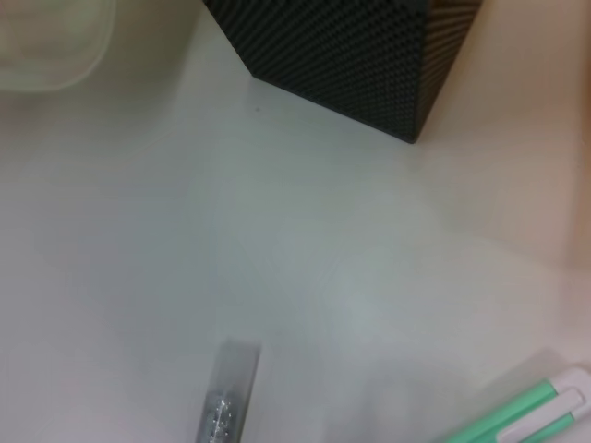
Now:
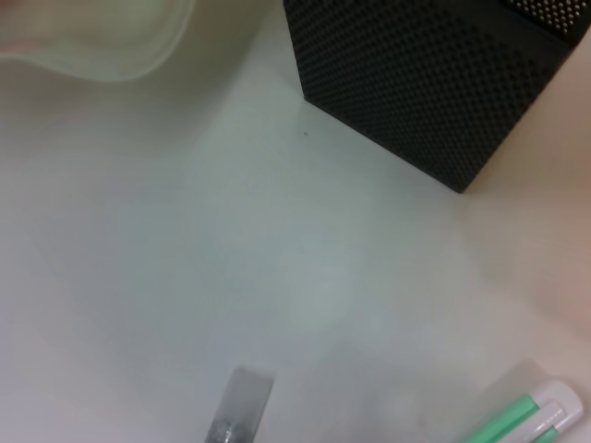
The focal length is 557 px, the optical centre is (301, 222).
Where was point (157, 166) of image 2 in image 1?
[121, 162]
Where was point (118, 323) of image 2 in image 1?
[106, 316]
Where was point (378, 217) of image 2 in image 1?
[337, 179]
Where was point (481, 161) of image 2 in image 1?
[417, 107]
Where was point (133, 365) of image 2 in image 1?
[125, 353]
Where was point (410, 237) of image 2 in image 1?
[371, 193]
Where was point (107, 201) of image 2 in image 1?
[79, 202]
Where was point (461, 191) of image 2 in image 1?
[413, 141]
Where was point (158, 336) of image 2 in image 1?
[144, 322]
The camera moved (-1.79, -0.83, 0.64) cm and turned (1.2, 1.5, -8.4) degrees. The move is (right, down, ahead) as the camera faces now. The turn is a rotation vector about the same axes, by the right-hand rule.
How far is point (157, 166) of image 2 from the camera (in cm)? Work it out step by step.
Match in image 1: (121, 162)
Lens distortion: small
Corrected for the turn = (121, 162) rotated by (-1.2, -1.5, 8.4) degrees = (115, 146)
Shift in x = 115 - 157 = -42 px
Pixels from centre = 115 - 301 = -186 px
Depth = (focal length * move right - pixels from centre * move ahead) / shift = (557 * (-1.79) - (-186) * 0.64) / (-42) = (-997.03 - (-119.04)) / (-42) = -877.99 / (-42) = 20.9 cm
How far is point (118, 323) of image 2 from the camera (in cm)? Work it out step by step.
Match in image 1: (106, 316)
Lens distortion: small
Corrected for the turn = (106, 316) rotated by (-1.2, -1.5, 8.4) degrees = (76, 298)
Shift in x = 76 - 118 = -42 px
Pixels from centre = 76 - 301 = -225 px
Depth = (focal length * move right - pixels from centre * move ahead) / shift = (557 * (-1.79) - (-225) * 0.64) / (-42) = (-997.03 - (-144)) / (-42) = -853.03 / (-42) = 20.3 cm
